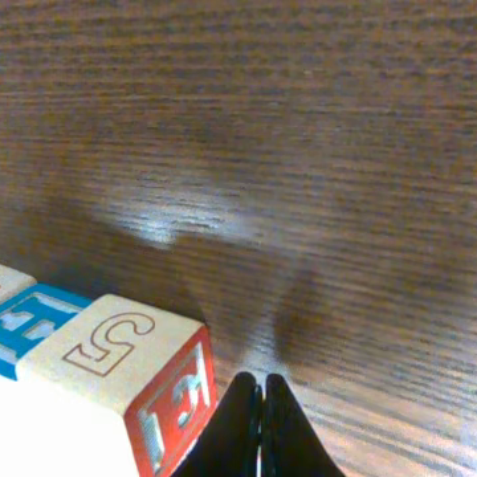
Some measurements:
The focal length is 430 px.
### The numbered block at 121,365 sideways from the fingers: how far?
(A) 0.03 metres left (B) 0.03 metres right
A

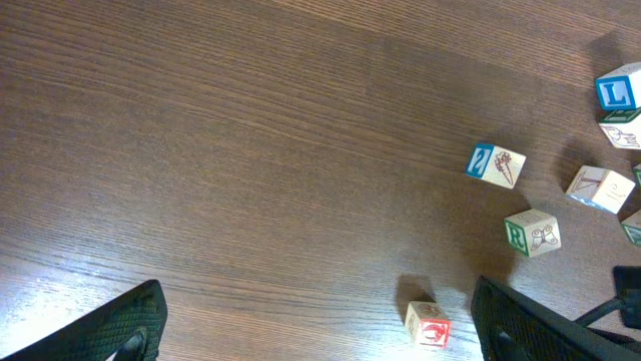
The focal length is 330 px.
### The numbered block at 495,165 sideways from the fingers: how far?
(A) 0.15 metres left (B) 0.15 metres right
B

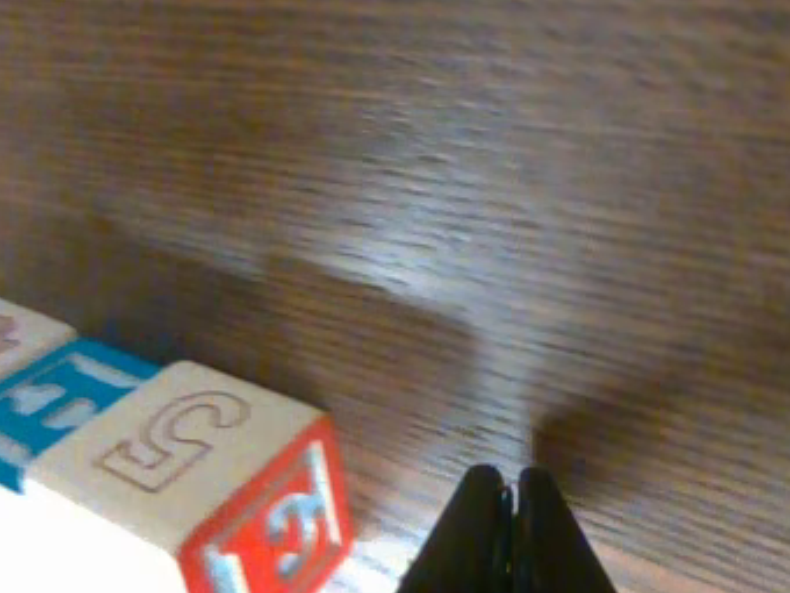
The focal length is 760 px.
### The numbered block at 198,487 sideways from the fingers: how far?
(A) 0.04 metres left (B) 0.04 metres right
A

